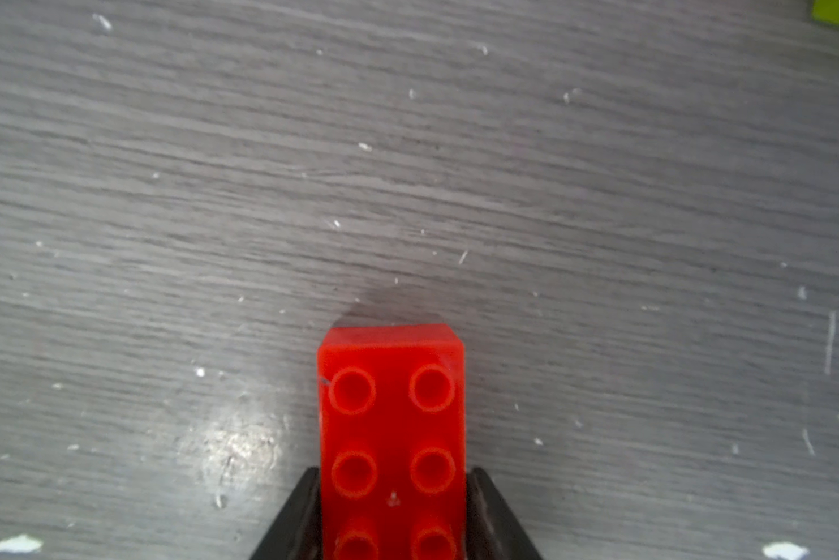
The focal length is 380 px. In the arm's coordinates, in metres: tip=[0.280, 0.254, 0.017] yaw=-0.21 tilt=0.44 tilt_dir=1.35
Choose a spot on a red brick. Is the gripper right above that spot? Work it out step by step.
Red brick: pixel (392, 397)
Going straight down, the gripper lands at: (404, 485)
Offset right in the image ≈ -0.003 m
Offset up in the image ≈ 0.027 m
Image right, in the arm's axes = (cos(yaw), sin(yaw)) = (cos(-0.21), sin(-0.21)) = (0.978, -0.208)
Image up, in the arm's axes = (-sin(yaw), cos(yaw)) = (0.208, 0.978)
Move = offset right × image right + offset up × image up = -0.003 × (0.978, -0.208) + 0.027 × (0.208, 0.978) = (0.003, 0.027) m
Target = tip + move = (0.280, 0.254) + (0.003, 0.027) = (0.283, 0.281) m
Distance to move = √(0.003² + 0.027²) = 0.027 m
Lined up (within 0.02 m)? 0.027 ≥ 0.02, so no
